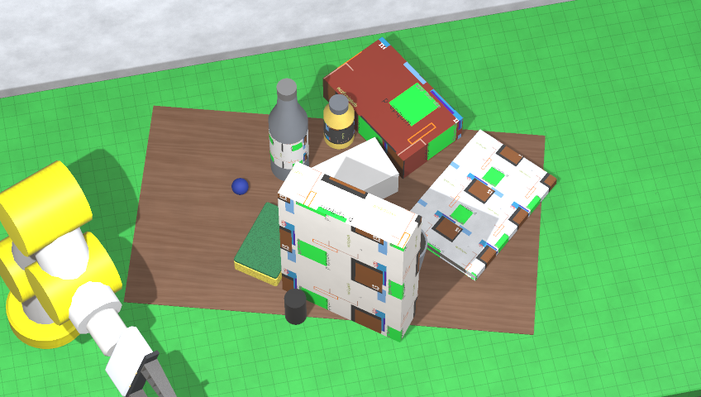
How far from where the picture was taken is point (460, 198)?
3.81 m

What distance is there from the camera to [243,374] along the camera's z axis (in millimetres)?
3677

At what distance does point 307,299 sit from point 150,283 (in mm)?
243

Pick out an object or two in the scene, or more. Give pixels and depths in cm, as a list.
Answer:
- box [350,251]: 352.8 cm
- bottle [288,131]: 371.2 cm

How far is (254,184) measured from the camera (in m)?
3.84

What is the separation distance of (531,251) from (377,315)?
282 mm

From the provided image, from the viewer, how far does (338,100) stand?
379.4 centimetres

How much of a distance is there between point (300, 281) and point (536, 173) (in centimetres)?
42.3

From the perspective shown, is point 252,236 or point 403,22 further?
point 403,22

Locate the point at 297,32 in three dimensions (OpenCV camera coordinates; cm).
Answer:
(-9.2, -28.5, 423.6)

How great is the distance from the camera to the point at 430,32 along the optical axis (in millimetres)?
3977

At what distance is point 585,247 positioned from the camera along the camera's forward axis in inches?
148.93

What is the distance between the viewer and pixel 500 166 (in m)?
3.83

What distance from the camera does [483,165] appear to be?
3.84 meters

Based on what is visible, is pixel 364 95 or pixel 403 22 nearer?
pixel 364 95

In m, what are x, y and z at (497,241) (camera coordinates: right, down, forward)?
(0.225, 0.067, 3.768)

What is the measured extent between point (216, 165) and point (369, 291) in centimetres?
39.0

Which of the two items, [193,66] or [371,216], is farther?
[193,66]
